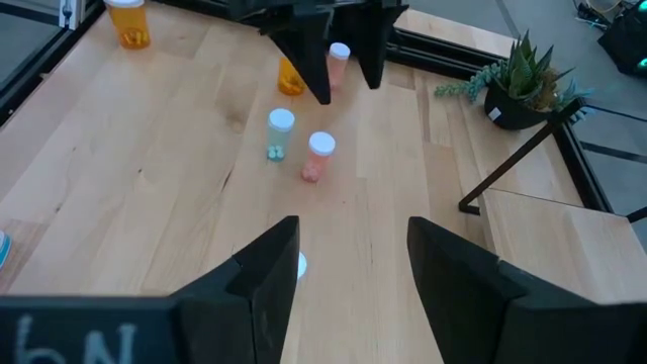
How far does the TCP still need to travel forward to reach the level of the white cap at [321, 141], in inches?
roughly 9.1 inches
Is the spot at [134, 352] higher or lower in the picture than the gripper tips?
lower
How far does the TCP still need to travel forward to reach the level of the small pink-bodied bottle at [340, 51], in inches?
roughly 14.6 inches
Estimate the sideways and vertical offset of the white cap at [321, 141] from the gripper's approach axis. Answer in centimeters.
left: 1.3 centimeters / down: 2.4 centimeters
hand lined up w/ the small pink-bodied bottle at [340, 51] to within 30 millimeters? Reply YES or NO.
NO
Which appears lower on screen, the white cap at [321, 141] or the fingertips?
the fingertips
